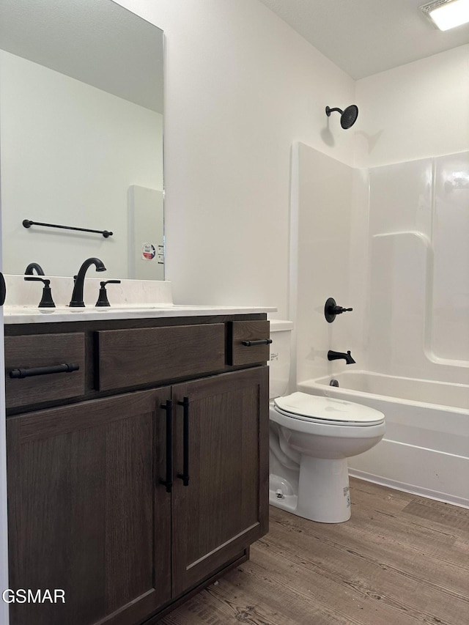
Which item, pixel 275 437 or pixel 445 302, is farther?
pixel 445 302

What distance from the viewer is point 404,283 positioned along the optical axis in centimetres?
296

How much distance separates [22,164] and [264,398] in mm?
1103

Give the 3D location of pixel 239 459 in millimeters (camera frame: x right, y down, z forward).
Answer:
(17, 468, 1463)

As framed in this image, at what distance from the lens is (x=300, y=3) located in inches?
92.1

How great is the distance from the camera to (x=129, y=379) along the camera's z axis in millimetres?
1112

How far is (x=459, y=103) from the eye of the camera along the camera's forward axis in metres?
2.78

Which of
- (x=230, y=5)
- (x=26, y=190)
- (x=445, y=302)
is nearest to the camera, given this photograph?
(x=26, y=190)

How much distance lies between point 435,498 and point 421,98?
2.37 m

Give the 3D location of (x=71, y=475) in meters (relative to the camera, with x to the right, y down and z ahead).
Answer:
(-0.35, 0.35, 0.98)

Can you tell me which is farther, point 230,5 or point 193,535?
point 230,5

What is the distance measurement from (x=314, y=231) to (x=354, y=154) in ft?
2.84

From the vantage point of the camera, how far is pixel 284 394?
7.63 ft

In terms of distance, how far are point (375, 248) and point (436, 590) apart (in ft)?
6.91

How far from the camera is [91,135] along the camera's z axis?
1651 mm

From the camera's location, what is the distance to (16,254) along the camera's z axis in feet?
4.75

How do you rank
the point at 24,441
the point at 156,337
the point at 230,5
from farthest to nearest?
1. the point at 230,5
2. the point at 156,337
3. the point at 24,441

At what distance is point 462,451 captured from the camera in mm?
2119

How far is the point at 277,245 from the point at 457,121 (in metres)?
1.39

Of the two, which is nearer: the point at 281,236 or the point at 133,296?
the point at 133,296

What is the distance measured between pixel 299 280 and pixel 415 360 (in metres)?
0.96

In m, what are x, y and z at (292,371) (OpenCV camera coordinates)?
(0.33, 0.33, 2.60)

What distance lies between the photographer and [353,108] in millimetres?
2834
